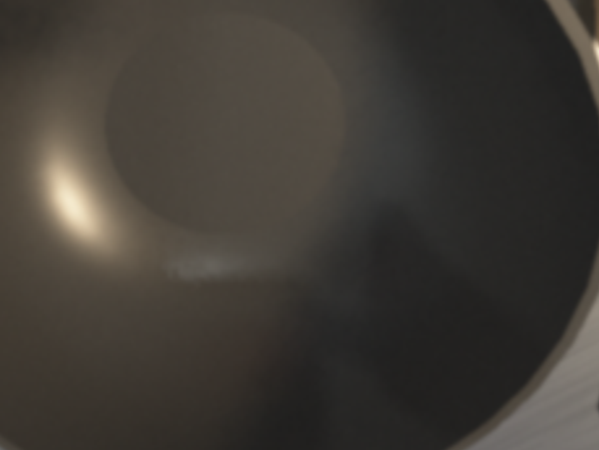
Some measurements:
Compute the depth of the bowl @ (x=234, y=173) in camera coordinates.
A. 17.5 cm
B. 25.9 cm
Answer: B
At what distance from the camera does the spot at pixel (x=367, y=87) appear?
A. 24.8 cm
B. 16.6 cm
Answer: A
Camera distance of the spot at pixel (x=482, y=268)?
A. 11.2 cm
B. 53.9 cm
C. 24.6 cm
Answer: C
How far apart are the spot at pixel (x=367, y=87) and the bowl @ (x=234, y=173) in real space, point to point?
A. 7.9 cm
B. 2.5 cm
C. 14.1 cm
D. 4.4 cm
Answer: D
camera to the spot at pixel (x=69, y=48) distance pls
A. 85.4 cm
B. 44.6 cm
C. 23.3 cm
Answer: C
